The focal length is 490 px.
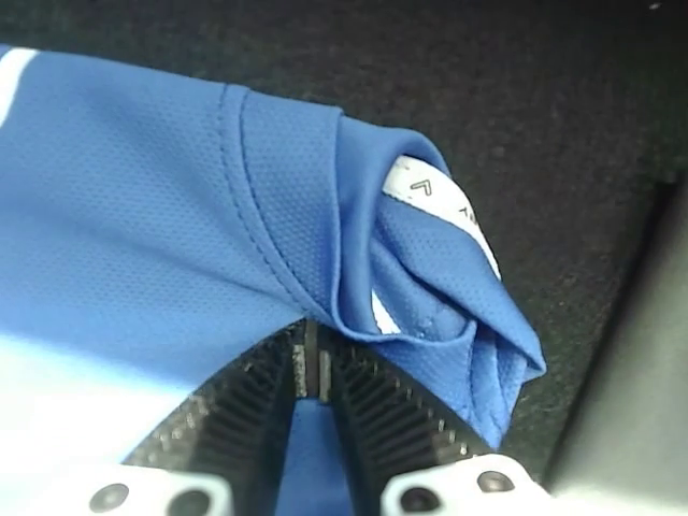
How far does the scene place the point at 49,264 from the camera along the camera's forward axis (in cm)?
11.5

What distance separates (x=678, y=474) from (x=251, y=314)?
0.371ft

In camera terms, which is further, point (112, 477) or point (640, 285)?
point (640, 285)

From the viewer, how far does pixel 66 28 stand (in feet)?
0.370

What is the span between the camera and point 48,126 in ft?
0.362

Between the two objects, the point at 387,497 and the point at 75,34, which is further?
the point at 75,34

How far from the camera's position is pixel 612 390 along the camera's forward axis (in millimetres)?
124

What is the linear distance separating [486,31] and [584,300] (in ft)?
0.239

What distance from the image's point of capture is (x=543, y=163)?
124 millimetres

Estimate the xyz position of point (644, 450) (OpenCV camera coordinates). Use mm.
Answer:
(76, 50, 121)

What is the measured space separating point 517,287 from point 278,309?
0.201 feet

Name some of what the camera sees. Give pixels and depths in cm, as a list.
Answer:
- white label (430, 198): 11.7 cm
- shirt (141, 194): 11.3 cm

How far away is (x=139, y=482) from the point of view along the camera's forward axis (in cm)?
7.6

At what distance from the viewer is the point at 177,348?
0.118 meters

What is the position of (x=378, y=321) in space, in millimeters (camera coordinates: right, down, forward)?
(10, 17, 119)

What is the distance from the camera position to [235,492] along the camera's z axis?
0.078 m

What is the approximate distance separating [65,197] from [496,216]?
4.07 inches
